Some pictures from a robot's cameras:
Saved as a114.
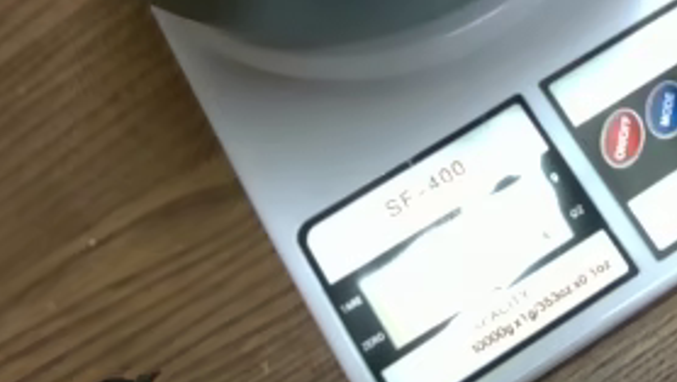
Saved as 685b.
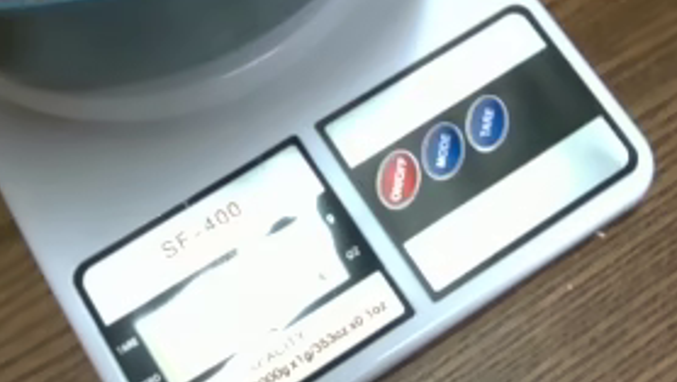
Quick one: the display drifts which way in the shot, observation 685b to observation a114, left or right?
Right
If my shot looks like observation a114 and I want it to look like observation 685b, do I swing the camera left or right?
Right
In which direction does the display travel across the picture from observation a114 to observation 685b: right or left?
Left
